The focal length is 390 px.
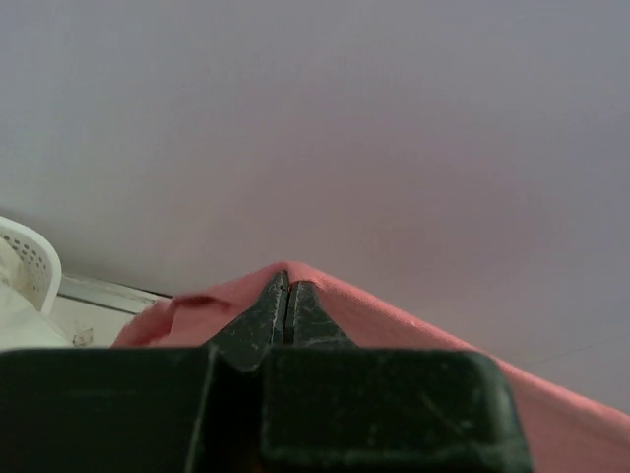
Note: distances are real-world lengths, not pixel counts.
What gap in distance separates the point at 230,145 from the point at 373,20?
18.0 cm

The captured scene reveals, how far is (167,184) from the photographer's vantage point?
0.444 metres

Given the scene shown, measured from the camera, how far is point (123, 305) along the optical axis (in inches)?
23.65

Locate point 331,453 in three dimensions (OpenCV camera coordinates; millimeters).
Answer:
(2, 16, 30)

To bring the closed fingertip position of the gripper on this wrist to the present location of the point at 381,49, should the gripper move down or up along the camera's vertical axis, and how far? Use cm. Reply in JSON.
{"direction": "up", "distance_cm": 17.6}

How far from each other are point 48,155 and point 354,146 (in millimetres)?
323

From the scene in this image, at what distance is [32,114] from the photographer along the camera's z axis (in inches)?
14.36

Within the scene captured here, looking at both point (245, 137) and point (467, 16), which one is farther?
point (245, 137)

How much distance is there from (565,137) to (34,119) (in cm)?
52.9

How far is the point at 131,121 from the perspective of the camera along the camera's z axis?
0.374m

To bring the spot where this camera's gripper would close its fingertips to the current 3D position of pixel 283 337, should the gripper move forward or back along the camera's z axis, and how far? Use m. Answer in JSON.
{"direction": "back", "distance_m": 0.060}

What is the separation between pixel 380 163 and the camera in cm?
42.1

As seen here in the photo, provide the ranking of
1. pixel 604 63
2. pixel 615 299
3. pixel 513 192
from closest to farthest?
1. pixel 604 63
2. pixel 513 192
3. pixel 615 299

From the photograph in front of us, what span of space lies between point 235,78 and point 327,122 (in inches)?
3.78

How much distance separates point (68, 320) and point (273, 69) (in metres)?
0.441

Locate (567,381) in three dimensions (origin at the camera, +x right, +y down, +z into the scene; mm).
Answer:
(554, 302, 814)

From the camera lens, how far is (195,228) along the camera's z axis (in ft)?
1.666

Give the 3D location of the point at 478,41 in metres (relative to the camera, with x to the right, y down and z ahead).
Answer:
(0.142, -0.164, 0.316)

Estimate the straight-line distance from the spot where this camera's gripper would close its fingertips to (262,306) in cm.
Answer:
4.3

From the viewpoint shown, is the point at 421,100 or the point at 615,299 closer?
the point at 421,100

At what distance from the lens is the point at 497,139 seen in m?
0.395

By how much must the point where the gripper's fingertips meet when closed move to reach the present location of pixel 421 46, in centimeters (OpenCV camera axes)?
(10.1, -17.8, 17.0)

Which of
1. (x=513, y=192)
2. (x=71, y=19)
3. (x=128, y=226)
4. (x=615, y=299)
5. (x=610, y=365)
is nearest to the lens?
(x=71, y=19)

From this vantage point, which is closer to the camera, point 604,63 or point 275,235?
point 604,63

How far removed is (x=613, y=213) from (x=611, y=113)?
17.2 cm

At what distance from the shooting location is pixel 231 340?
84 millimetres

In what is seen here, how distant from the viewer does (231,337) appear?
0.282 ft
